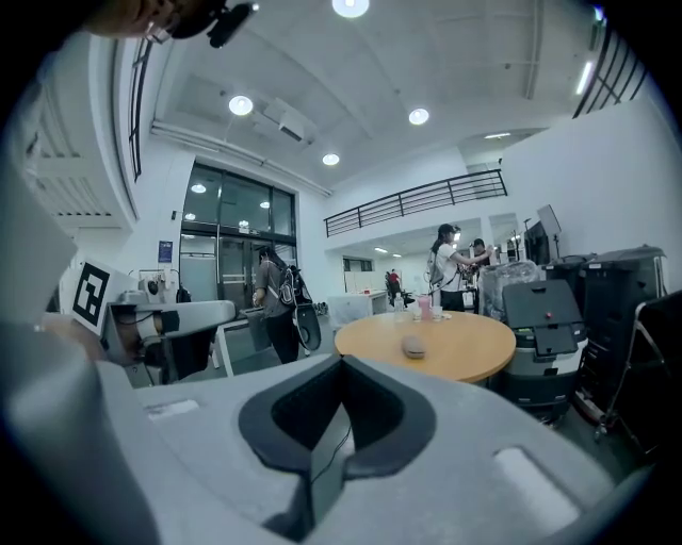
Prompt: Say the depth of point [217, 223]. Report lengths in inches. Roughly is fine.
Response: 136 in

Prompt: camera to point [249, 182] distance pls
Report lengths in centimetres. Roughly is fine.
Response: 419 cm

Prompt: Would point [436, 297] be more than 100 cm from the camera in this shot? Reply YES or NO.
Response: YES

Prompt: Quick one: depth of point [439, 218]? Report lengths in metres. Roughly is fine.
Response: 3.93 m

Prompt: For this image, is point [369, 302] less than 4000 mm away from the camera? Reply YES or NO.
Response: YES

